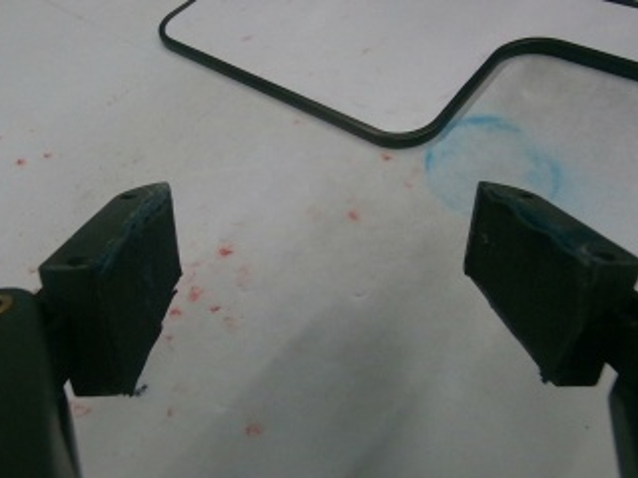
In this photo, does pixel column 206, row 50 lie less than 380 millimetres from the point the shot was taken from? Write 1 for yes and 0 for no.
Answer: 1
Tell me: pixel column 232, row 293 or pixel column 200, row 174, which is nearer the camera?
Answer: Pixel column 232, row 293
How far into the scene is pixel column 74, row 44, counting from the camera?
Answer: 228 millimetres
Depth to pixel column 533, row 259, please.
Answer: 87 millimetres
